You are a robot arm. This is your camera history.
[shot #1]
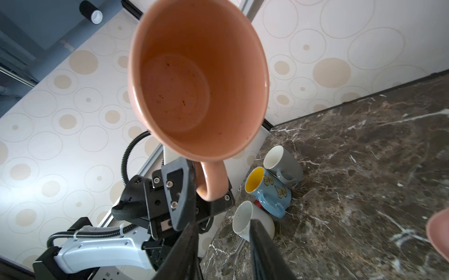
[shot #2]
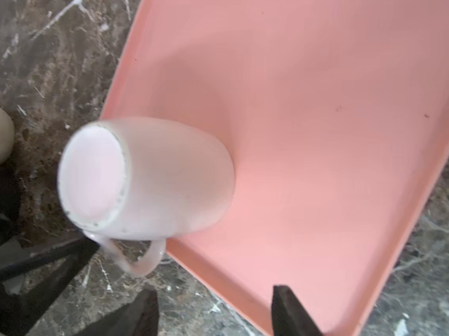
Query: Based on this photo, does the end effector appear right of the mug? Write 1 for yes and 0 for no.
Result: 1
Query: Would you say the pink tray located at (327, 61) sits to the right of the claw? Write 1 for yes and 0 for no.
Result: 1
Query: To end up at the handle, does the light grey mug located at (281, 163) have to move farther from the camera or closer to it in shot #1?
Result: closer
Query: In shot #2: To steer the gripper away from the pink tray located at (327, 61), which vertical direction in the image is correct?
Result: down
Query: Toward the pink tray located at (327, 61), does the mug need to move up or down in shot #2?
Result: up
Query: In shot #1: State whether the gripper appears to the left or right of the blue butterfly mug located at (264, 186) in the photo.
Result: left
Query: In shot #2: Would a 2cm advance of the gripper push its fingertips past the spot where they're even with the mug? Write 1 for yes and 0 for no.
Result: 0
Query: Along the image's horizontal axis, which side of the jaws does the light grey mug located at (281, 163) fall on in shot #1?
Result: right
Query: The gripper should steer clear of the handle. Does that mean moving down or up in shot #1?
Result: down
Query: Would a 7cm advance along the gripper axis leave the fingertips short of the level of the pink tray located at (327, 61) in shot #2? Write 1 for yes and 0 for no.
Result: 1
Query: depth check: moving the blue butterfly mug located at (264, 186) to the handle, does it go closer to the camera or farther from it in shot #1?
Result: closer
